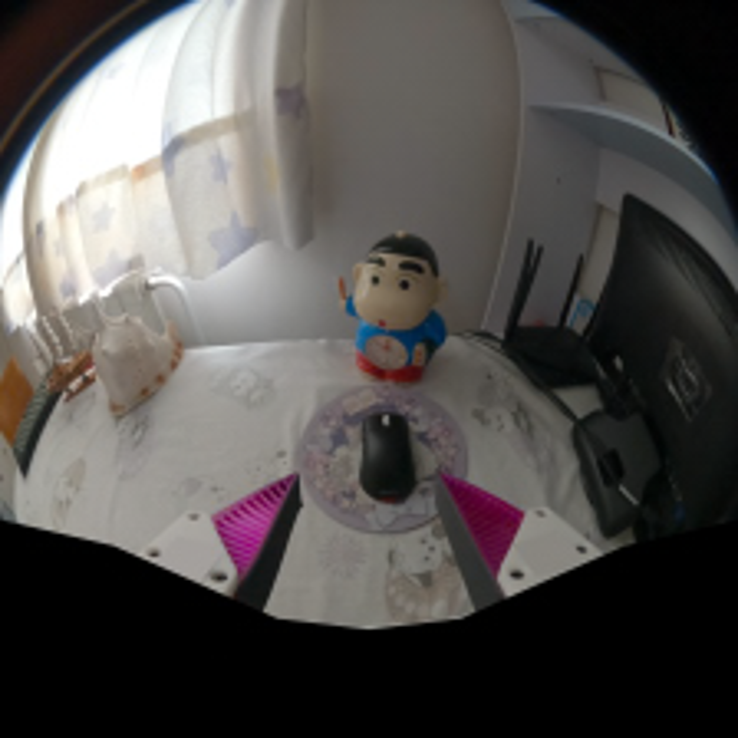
Input: Is the mouse too wide for gripper fingers that max out at 80 mm?
[A] Yes
[B] No
Output: [B] No
Input: Imagine sliding the round patterned plate at (x=327, y=459) to where the figurine at (x=397, y=284) is: how far left/right, up/down and forward/back does it go, by the camera's axes?
[A] right: 88 mm; up: 220 mm; back: 28 mm
[B] left: 88 mm; down: 220 mm; back: 28 mm
[C] right: 88 mm; down: 220 mm; back: 28 mm
[D] left: 88 mm; up: 220 mm; back: 28 mm
Output: [A] right: 88 mm; up: 220 mm; back: 28 mm
Input: From the mouse, is the figurine down or up in the frame?
[A] up
[B] down
Output: [A] up
